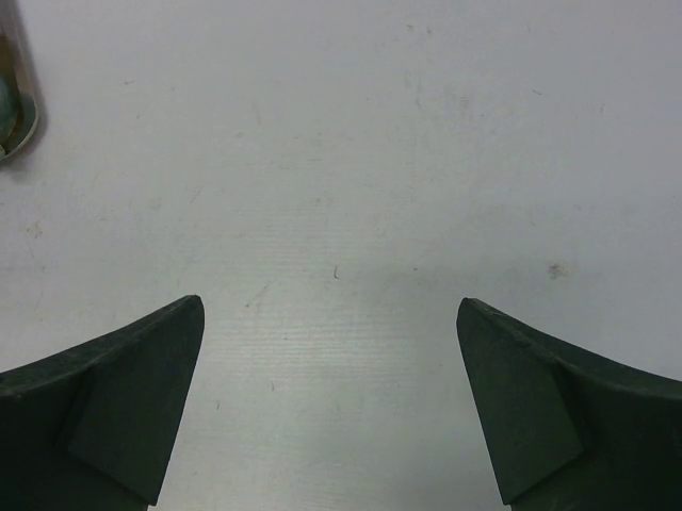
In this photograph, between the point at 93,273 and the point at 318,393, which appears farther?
the point at 93,273

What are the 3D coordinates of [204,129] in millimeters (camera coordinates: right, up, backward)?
(-112, 103, -346)

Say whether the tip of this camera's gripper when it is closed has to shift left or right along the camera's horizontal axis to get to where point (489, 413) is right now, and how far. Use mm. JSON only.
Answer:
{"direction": "right", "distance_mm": 46}

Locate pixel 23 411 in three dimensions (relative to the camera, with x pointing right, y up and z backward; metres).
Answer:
(-0.048, -0.024, -0.063)

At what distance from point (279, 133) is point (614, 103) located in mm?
249

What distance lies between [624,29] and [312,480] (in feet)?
1.293

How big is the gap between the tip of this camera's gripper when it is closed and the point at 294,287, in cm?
14.5

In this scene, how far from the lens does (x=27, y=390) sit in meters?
0.067

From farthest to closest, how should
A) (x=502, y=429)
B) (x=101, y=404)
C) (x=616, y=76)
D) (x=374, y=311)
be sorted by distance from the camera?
(x=616, y=76) → (x=374, y=311) → (x=502, y=429) → (x=101, y=404)

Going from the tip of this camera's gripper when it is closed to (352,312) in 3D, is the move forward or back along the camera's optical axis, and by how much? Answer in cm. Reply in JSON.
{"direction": "forward", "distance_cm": 13.0}

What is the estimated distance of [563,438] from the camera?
0.267 feet

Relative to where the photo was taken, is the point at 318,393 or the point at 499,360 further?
the point at 318,393

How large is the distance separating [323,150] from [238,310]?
0.136 m

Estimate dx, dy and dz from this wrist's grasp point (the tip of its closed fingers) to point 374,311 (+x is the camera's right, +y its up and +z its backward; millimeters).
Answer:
(27, -19, -129)

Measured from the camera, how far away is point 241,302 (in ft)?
0.962

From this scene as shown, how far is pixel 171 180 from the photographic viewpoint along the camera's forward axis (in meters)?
0.334

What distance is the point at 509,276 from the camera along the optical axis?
0.892ft

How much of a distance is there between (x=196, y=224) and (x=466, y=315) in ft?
0.776

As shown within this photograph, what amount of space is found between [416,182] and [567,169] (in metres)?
0.104

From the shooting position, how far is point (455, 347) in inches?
10.35

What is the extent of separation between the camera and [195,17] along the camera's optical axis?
0.390 m

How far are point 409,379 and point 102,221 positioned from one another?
0.264 metres

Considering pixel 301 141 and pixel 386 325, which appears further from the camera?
pixel 301 141

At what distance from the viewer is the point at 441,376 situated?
259 mm

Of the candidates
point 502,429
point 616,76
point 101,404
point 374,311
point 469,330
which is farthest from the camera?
point 616,76

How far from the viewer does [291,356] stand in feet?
0.907

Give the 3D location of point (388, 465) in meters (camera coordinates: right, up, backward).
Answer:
(0.029, -0.125, -0.247)
